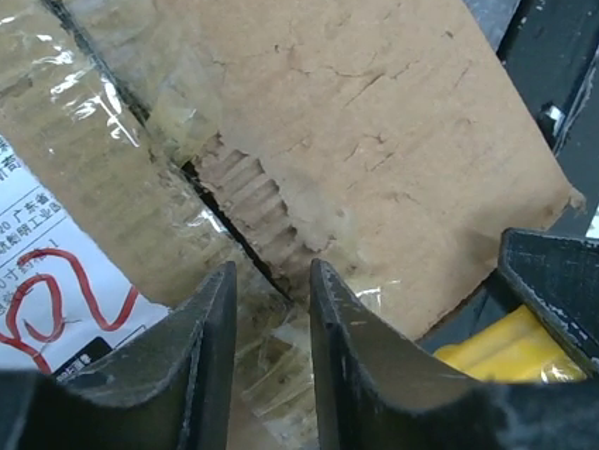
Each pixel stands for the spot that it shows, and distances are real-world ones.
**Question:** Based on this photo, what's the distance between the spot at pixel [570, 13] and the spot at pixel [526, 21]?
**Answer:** Just about 3.5 centimeters.

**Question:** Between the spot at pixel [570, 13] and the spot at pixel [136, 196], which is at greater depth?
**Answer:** The more distant is the spot at pixel [570, 13].

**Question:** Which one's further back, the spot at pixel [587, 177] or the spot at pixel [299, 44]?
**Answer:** The spot at pixel [587, 177].

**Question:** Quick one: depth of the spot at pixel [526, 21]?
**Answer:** 37.4 centimeters from the camera.

